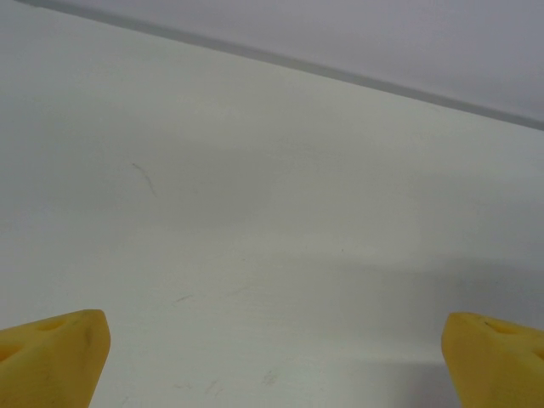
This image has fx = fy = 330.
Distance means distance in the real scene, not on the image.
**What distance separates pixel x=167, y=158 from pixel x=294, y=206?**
144 mm

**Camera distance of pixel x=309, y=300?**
319 mm

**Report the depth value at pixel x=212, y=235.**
326 mm

